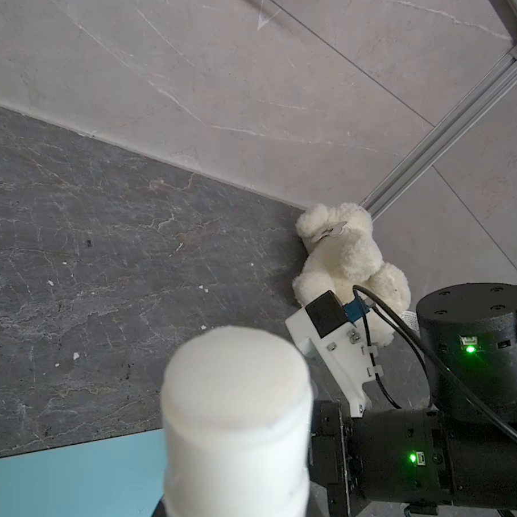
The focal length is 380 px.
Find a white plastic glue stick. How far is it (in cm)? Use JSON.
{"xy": [236, 421], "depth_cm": 5.1}
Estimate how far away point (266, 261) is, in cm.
55.5
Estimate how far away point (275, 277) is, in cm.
54.4
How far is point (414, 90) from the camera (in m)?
0.648
